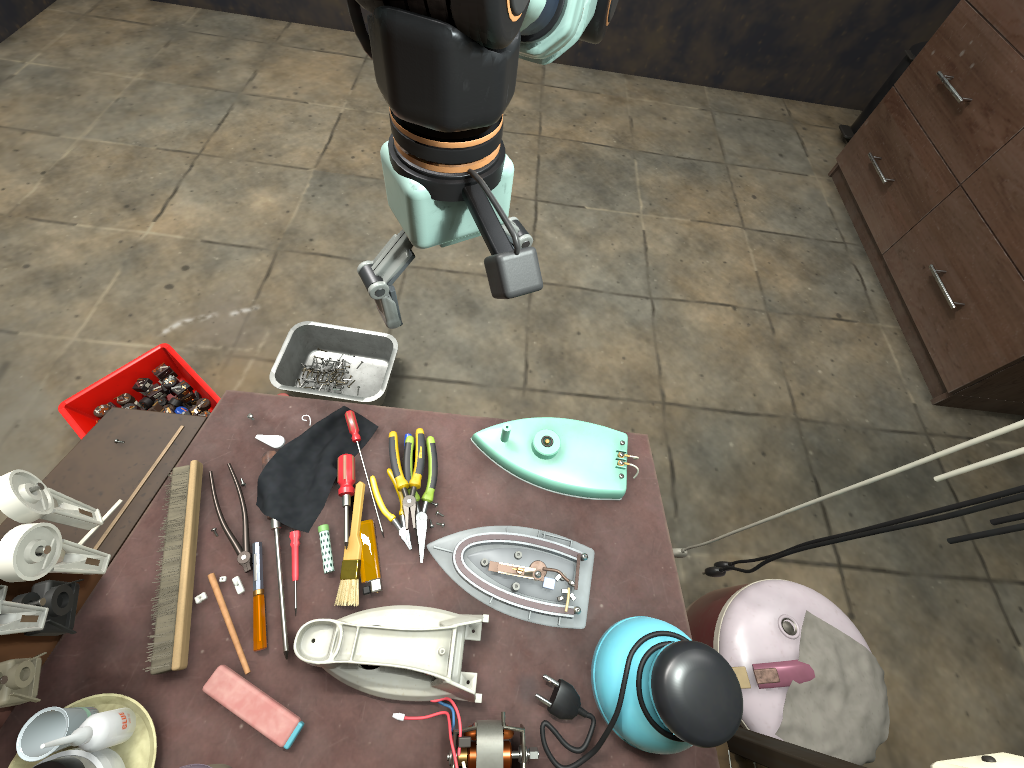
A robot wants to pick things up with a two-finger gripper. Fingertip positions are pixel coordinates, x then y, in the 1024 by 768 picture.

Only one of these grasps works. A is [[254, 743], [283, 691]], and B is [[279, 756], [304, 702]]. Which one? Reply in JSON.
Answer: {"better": "A", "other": "off_balance"}

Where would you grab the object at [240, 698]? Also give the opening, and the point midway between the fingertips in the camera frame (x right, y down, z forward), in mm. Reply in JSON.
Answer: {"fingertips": [[211, 722], [266, 663]], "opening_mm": 63, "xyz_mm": [-279, 315, 456]}

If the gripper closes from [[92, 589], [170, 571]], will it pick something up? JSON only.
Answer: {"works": false, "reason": "finger_hits_object"}

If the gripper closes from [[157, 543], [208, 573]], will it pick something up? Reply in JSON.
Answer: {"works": true}

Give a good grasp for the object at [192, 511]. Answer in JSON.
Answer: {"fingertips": [[157, 563], [206, 552]]}

